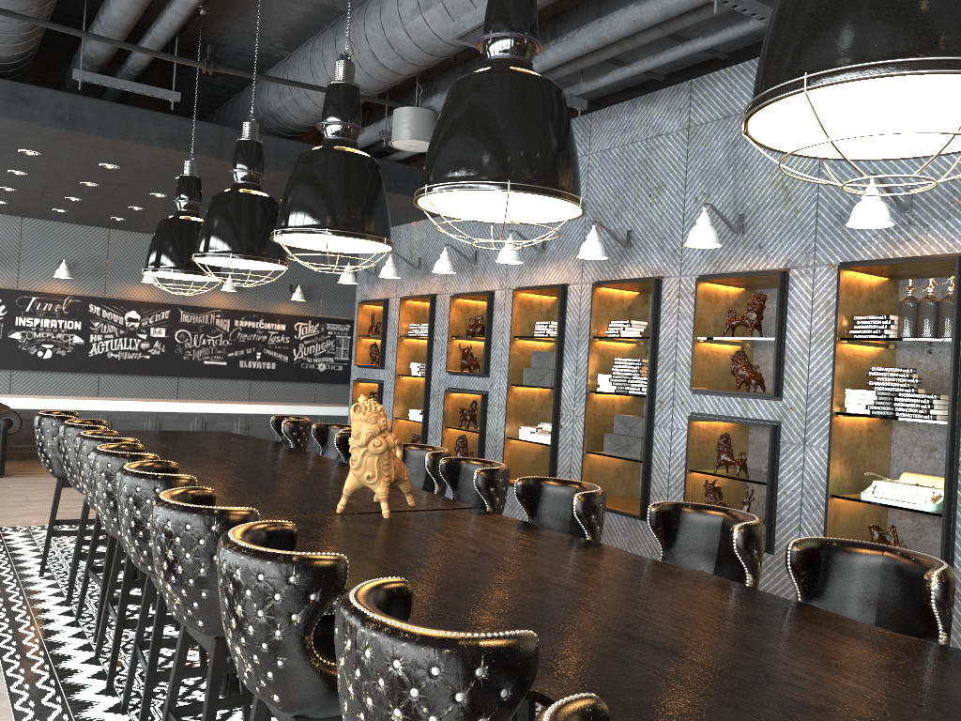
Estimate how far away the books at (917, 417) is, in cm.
471.7
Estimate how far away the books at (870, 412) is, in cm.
496.3
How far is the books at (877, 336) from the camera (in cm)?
496.9
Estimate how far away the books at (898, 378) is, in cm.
486.1
